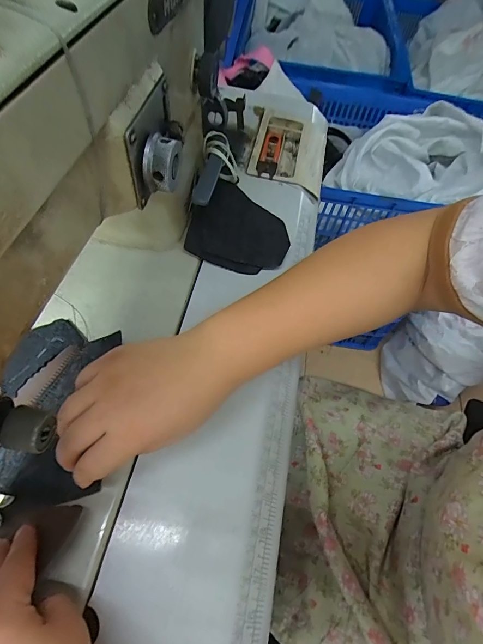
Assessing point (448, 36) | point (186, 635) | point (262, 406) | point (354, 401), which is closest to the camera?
point (186, 635)

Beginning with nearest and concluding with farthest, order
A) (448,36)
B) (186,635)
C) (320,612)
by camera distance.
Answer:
(186,635)
(320,612)
(448,36)

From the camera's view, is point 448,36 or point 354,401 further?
point 448,36

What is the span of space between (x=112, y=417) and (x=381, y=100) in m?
0.952

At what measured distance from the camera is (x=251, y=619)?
24.7 cm

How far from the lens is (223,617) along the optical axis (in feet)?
0.789

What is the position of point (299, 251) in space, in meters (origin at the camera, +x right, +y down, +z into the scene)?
(0.067, -0.081, 0.415)

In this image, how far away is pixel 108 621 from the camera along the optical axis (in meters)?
0.230

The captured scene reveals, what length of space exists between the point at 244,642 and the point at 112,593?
9.5 centimetres

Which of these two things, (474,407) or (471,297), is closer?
(471,297)

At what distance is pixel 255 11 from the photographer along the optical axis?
137.1 cm

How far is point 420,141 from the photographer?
76.9 centimetres

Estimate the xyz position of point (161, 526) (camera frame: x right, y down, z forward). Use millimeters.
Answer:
(-58, 149, 261)

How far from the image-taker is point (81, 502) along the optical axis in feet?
0.856

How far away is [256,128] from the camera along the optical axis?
1.690 feet

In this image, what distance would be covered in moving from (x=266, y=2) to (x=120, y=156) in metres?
1.574

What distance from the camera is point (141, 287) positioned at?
36.1 cm

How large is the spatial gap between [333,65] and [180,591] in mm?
1336

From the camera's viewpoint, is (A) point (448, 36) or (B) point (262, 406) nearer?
(B) point (262, 406)

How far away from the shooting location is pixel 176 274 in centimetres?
37.2

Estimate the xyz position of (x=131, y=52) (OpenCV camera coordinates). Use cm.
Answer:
(-6.8, -16.5, 21.9)

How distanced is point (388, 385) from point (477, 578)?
93.7 centimetres

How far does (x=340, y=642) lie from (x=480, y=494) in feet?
0.895
